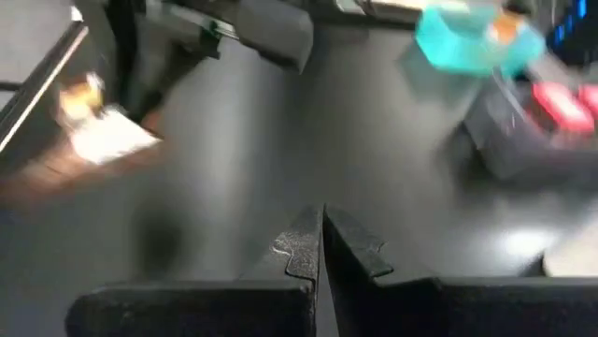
Question: Please tell me whether the spot at (133, 266) or the spot at (579, 118) is farther from the camera.
Answer: the spot at (579, 118)

Question: Depth estimate for the spot at (366, 186), please.
Answer: 33.6 cm

Question: Is the spot at (149, 168) in front of the spot at (306, 234), as seen from the camera?
Answer: no

Question: At what distance from the camera does the spot at (188, 114) appear?
Answer: 35.9 cm

Question: What distance is there between the spot at (366, 186) and the spot at (306, 234)?
Answer: 26.8 cm

Question: Based on this photo, what's the distance between the spot at (133, 266) and the spot at (579, 118)?
Answer: 47.2 cm

Question: What's the z-distance of the spot at (548, 100) from the camera?
Answer: 34.8 cm

